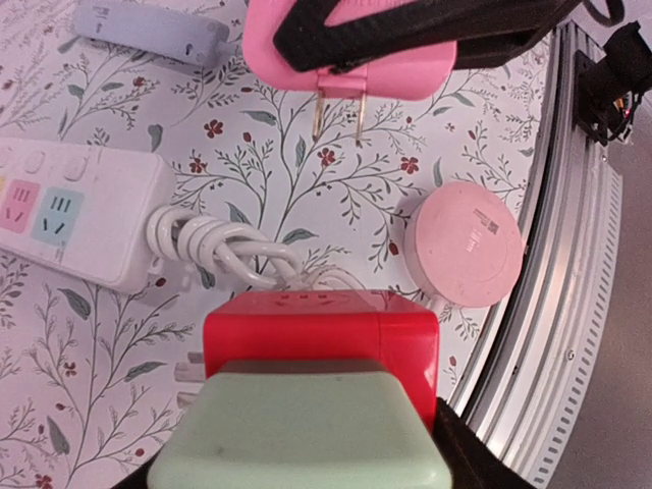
How far is pixel 484,320 from me, looking through this camera (inches)? A rough figure will do. Digits only. 11
Now find how far pixel 290,352 is from pixel 62,425. Measure in inches. A rough figure will do. Digits only. 10
Report the depth value at pixel 47,391. Measure in inches. A rough figure will do. Digits only. 7
Which is nearer in depth, pixel 499,173 or pixel 290,352? pixel 290,352
Tell me how far into the scene pixel 62,425 sits, measured from the camera. Measure in inches. A rough figure will do. Digits only. 7
From where this photo was taken, how far away is pixel 379,145 (inches)? A rough figure will do. Digits only. 11
Where along the depth axis is pixel 612,129, counting from the camera (inches)? A rough figure will do. Digits only. 15
What is the Euclidean distance between pixel 379,145 and pixel 499,173 (inches)? A rough figure will do. Digits only. 5
